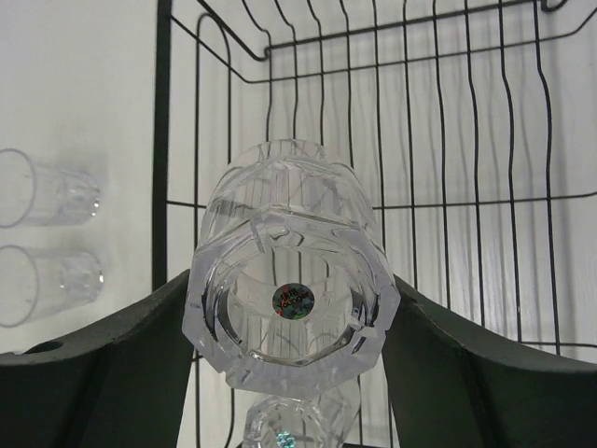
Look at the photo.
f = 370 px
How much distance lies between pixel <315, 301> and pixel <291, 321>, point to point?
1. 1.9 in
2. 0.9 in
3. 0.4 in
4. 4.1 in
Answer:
3.
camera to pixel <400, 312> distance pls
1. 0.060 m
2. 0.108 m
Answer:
2.
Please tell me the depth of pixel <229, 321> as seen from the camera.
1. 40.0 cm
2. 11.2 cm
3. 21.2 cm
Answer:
2.
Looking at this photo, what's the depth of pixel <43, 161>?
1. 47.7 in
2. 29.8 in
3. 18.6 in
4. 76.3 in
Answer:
3.
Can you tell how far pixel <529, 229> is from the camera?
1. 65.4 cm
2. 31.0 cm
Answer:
2.
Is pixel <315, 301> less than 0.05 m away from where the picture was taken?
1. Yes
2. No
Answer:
2.
